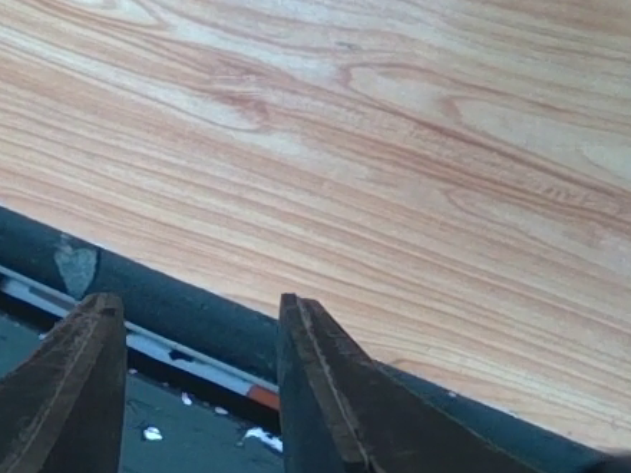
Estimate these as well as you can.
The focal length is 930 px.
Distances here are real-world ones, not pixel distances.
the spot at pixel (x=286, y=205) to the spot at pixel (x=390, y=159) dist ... 1.2 inches
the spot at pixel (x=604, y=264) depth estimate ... 8.5 inches
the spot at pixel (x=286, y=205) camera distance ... 9.3 inches
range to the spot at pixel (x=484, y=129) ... 8.3 inches
